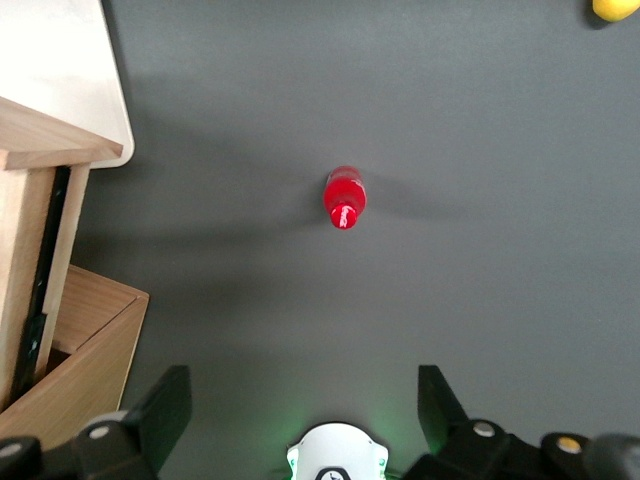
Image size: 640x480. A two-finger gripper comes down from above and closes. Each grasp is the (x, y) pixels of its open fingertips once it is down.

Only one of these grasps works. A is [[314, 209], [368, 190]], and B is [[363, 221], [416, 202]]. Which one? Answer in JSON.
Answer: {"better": "A", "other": "finger_hits_object"}

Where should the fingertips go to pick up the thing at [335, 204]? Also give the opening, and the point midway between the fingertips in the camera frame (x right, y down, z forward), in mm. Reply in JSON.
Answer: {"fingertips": [[320, 204], [369, 202]], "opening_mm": 52, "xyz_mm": [22, -40, 419]}

